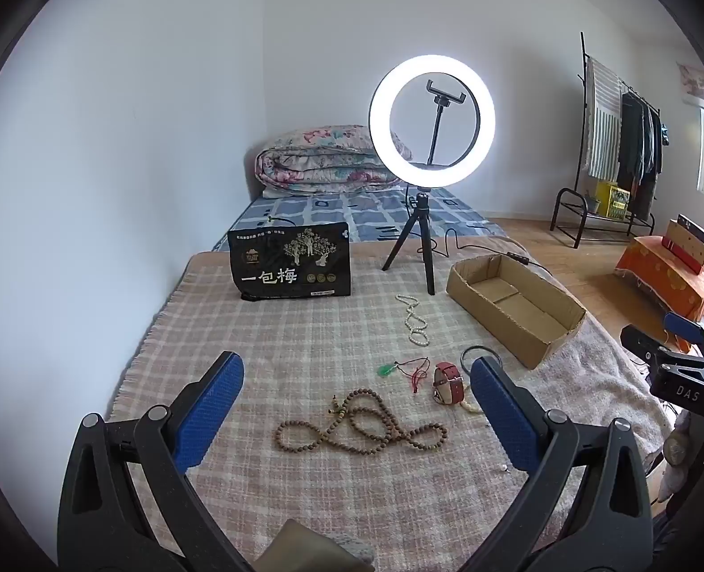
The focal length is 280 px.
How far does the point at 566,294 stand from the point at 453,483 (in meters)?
0.407

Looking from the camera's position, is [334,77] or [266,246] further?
[334,77]

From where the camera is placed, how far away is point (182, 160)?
579 millimetres

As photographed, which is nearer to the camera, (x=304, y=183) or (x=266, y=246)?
(x=266, y=246)

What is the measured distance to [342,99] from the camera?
140.8 centimetres

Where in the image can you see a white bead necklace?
(413, 319)

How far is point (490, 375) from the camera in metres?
0.091

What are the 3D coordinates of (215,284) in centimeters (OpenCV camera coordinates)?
(-31.8, -0.1, 58.7)

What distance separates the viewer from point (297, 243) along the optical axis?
50.0cm

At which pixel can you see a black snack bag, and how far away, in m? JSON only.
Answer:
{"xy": [290, 266], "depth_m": 0.522}

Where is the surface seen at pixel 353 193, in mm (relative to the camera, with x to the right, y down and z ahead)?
(7, -444, 1266)

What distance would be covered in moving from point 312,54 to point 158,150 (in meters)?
1.348

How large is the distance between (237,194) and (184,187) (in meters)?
0.460

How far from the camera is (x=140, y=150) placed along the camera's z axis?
1.292 ft

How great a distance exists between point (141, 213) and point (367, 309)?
51.1cm

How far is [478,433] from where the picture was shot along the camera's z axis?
0.955ft

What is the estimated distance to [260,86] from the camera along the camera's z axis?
1.215 m

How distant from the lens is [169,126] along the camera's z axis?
18.91 inches

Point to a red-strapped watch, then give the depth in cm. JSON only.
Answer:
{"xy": [447, 382], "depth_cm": 32.0}

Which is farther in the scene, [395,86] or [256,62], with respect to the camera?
[256,62]
